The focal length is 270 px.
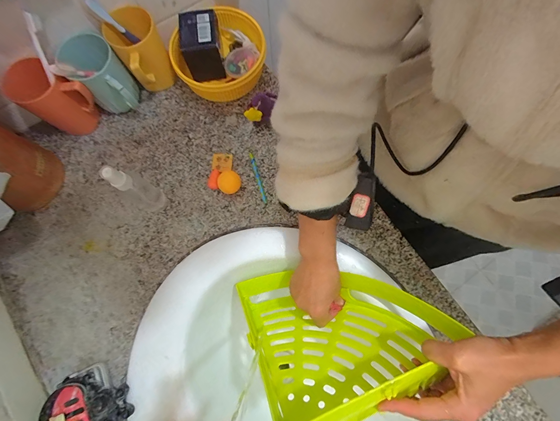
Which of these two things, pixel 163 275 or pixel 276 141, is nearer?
pixel 163 275

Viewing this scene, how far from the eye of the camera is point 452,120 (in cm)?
30.5

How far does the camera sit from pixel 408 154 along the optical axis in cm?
37.2

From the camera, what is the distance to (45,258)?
1.456 ft

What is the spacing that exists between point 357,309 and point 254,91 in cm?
43.4

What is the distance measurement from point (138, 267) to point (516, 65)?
50.3 cm

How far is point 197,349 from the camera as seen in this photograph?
431mm

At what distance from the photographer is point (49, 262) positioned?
442 mm

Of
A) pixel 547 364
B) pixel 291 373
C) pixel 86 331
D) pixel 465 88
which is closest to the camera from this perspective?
pixel 465 88

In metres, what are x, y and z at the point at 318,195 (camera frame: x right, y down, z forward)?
(0.044, -0.017, 0.306)

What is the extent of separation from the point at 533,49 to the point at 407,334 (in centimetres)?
35.0

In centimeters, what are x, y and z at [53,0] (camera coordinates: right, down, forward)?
(-29.9, -27.7, 35.4)

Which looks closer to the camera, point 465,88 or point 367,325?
point 465,88

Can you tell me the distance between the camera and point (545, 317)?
1.050 meters

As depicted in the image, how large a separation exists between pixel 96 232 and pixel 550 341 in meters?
0.610

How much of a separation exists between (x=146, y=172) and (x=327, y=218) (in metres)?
0.339

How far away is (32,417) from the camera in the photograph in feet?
1.197

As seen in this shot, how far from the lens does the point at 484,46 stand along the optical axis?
0.514 ft

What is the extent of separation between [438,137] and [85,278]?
0.558 metres

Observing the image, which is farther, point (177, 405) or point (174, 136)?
point (174, 136)

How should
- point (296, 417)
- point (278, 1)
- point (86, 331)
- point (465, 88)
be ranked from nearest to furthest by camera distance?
point (465, 88) < point (296, 417) < point (86, 331) < point (278, 1)

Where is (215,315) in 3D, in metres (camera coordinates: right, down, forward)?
(-0.111, 0.180, 0.462)

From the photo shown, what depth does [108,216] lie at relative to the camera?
0.463 meters
